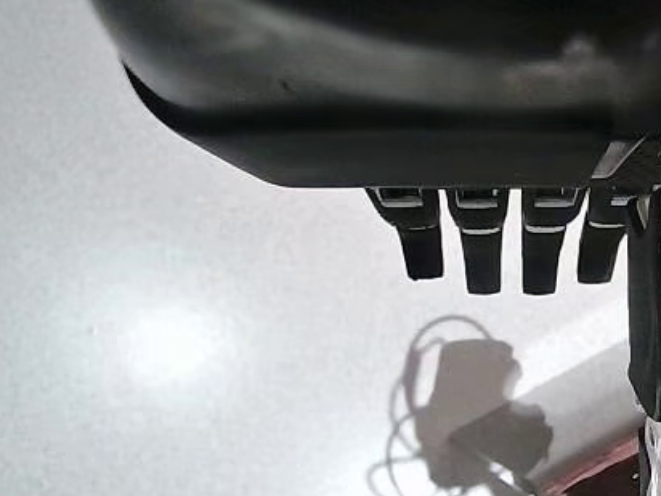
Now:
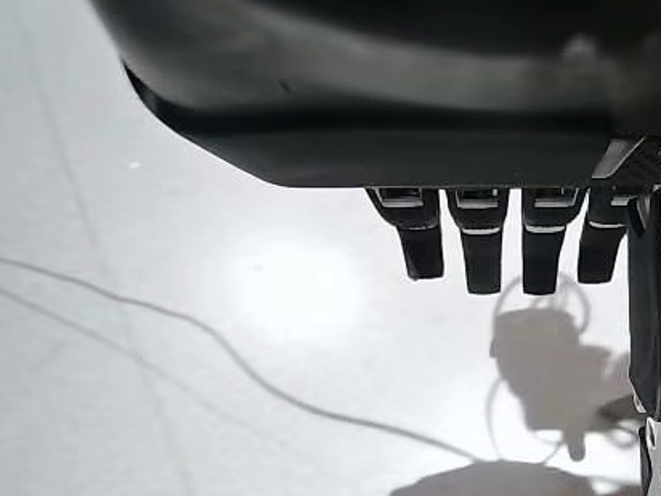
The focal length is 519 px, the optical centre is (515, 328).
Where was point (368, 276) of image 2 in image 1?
[210, 333]
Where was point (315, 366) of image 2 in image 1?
[156, 428]
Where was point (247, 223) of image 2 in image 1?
[74, 288]
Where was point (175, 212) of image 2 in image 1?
out of view
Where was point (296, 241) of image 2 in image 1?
[129, 302]
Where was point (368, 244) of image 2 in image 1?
[209, 301]
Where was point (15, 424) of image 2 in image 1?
out of view
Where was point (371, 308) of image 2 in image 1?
[215, 364]
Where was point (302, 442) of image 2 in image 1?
out of view
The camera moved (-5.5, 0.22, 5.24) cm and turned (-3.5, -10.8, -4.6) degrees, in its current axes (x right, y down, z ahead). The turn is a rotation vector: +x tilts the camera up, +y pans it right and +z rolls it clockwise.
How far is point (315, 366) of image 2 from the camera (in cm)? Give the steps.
Same point in image 1: (156, 428)
Lens distortion: small
Corrected for the turn = (156, 428) rotated by (3.5, 10.8, 4.6) degrees = (283, 365)
Parallax in x = 283 - 315 = -32 px
Pixels from centre = 283 - 515 = -232 px
Depth = (focal length · move right - pixels from centre · move ahead) / parallax = (519 · (-5.5) - (-232) · 5.24) / (-32) = (-2854.5 - (-1215.68)) / (-32) = -1638.82 / (-32) = 51.2 cm
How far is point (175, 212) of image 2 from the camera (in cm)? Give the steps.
Same point in image 1: out of view, so can't triangulate
Estimated depth ≈ 54.1 cm
